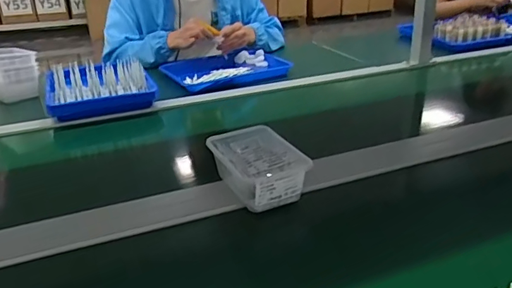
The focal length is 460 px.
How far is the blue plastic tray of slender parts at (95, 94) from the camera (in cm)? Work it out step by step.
Opposite edges: (45, 103), (156, 85)
Physical size: about 27.4 cm
Apparent size = sqrt((156 - 45)^2 + (103 - 85)^2) = 112 px
Distance = focal length * physical size / apparent size = 460 * 27.4 / 112 = 112.5 cm
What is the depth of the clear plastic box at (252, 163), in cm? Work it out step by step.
Opposite edges: (221, 179), (304, 153)
Physical size: about 13.7 cm
Apparent size = sqrt((304 - 221)^2 + (179 - 153)^2) = 87 px
Distance = focal length * physical size / apparent size = 460 * 13.7 / 87 = 72.4 cm
